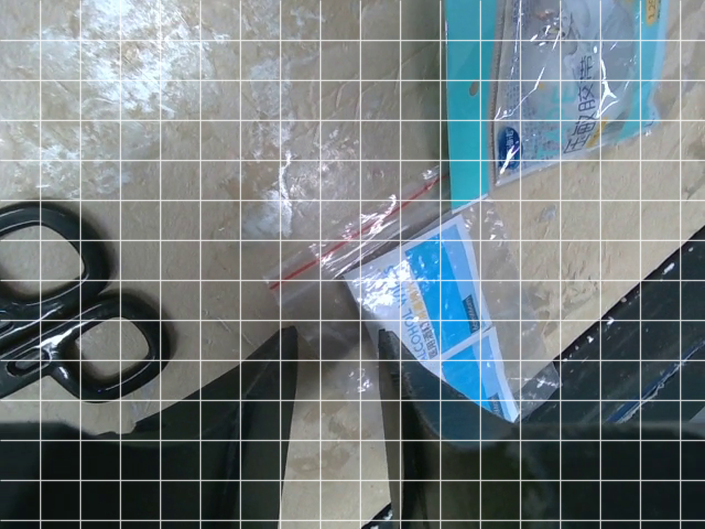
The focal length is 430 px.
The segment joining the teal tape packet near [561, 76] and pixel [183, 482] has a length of 167 millimetres.
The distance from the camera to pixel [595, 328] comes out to 210 millimetres.
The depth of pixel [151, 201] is 122 millimetres.
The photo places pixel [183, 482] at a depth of 48 millimetres.
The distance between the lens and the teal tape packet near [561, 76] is 152 millimetres.
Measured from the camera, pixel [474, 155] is 150 millimetres away.
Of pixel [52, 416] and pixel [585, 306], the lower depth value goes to pixel [52, 416].
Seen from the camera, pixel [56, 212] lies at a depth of 112 millimetres.
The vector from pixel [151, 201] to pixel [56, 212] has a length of 23 millimetres.
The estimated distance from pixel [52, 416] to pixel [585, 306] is 218 millimetres.
